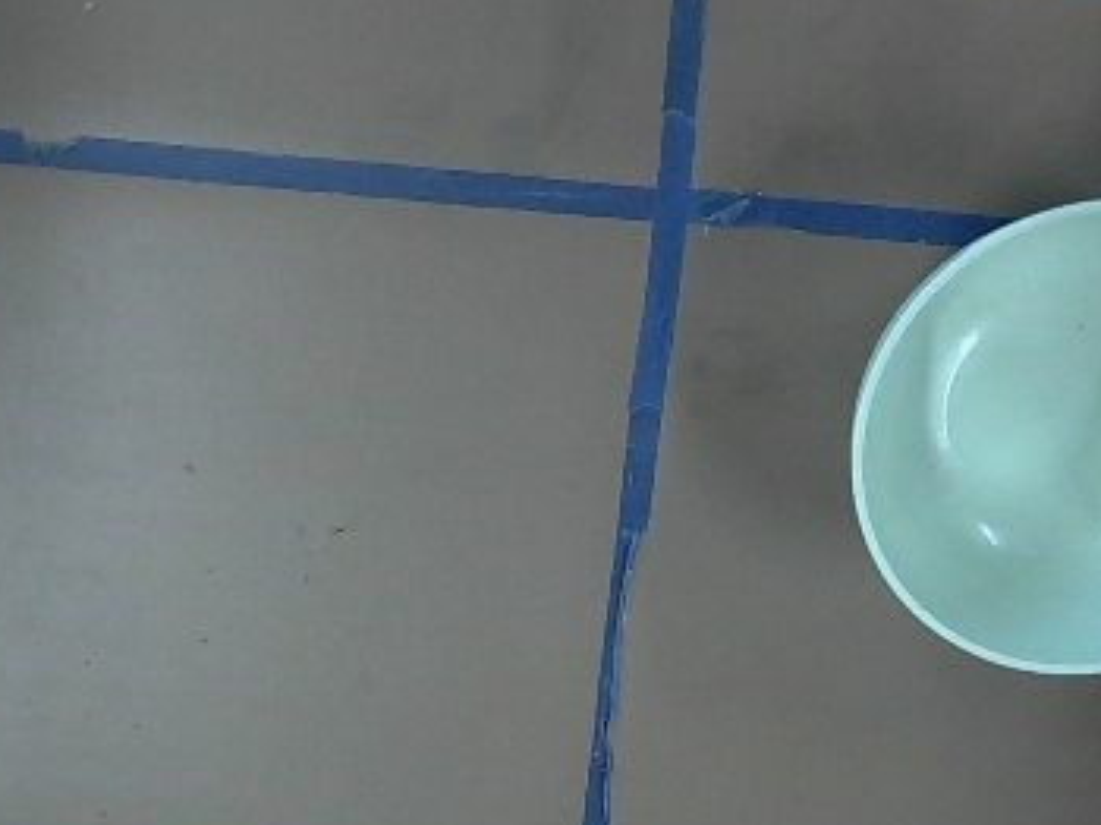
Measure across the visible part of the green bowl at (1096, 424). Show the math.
Physical size: about 13.3 cm
Edges: (1096, 203), (1096, 672)
Size in the image = 672 - 203 = 469 px
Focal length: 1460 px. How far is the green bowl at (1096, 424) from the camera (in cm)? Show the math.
Depth = focal length * physical size / size in the image = 1460 * 13.3 / 469 = 41.4 cm
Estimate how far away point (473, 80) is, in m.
0.427
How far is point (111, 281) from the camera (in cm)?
44.2
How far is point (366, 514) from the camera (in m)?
0.465
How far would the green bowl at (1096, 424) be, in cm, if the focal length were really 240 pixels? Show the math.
Depth = focal length * physical size / size in the image = 240 * 13.3 / 469 = 6.8 cm
